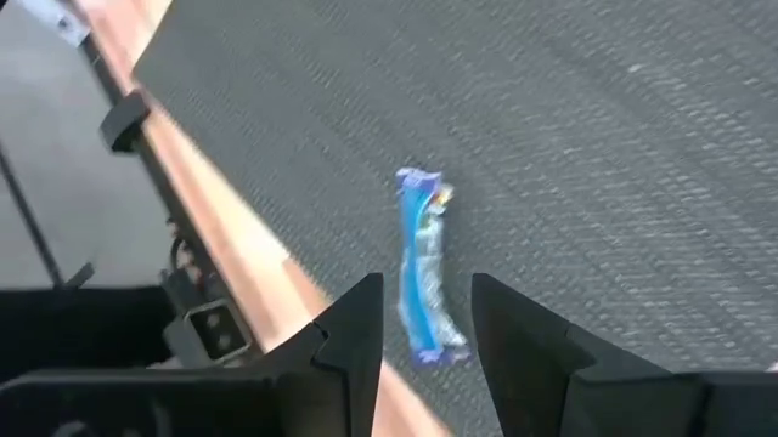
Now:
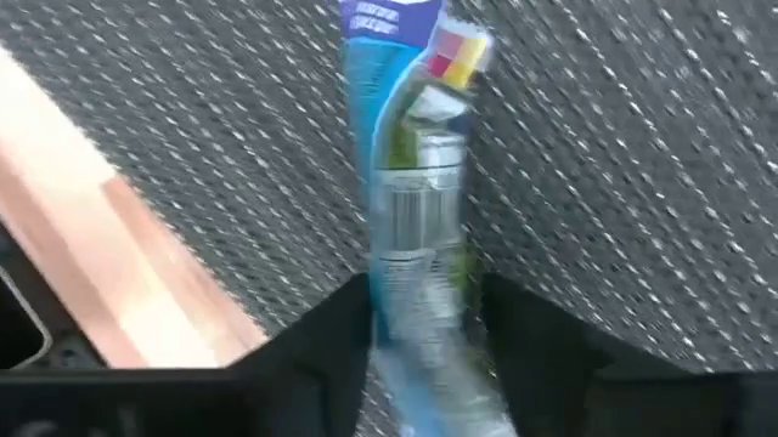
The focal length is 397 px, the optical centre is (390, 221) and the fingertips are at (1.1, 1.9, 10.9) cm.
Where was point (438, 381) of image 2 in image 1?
[434, 311]
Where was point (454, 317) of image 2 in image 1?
[439, 286]
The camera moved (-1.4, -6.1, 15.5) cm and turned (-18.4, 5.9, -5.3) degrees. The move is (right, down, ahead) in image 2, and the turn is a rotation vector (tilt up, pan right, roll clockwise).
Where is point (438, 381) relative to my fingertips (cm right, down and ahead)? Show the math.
In image 1: (434, 311)
Lens distortion: small
Without the rotation = (434, 311) rotated by (18.4, -5.9, 5.3) degrees = (390, 184)
Shift in y = 184 - 381 = -197 px
Pixels from centre = 184 - 221 = -37 px
Depth = (focal length * move down - pixels from centre * move ahead) / shift = (397 * (-6.1) - (-37) * 15.5) / (-197) = (-2421.7 - (-573.5)) / (-197) = -1848.2 / (-197) = 9.4 cm
Right of the camera = (x - centre x) * depth / focal length = (438 - 390) * 9.4 / 397 = 1.1 cm
Down from the camera = (y - centre y) * depth / focal length = (381 - 221) * 9.4 / 397 = 3.8 cm
From the fingertips = (right, down, depth) - fingertips = (1.1, 3.8, 9.4) - (1.1, 1.9, 10.9) = (0.0, 1.9, -1.5) cm
If I closed now, would that point be between the fingertips? maybe
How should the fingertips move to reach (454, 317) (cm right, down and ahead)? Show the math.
In image 1: (439, 286)
Lens distortion: small
Without the rotation = (439, 286) rotated by (18.4, -5.9, 5.3) degrees = (397, 160)
Shift in y = 160 - 317 = -157 px
Pixels from centre = 160 - 221 = -61 px
Depth = (focal length * move down - pixels from centre * move ahead) / shift = (397 * (-6.1) - (-61) * 15.5) / (-157) = (-2421.7 - (-945.5)) / (-157) = -1476.2 / (-157) = 9.4 cm
Right of the camera = (x - centre x) * depth / focal length = (454 - 390) * 9.4 / 397 = 1.5 cm
Down from the camera = (y - centre y) * depth / focal length = (317 - 221) * 9.4 / 397 = 2.3 cm
From the fingertips = (right, down, depth) - fingertips = (1.5, 2.3, 9.4) - (1.1, 1.9, 10.9) = (0.4, 0.4, -1.5) cm
If I closed now, would that point be between the fingertips? yes
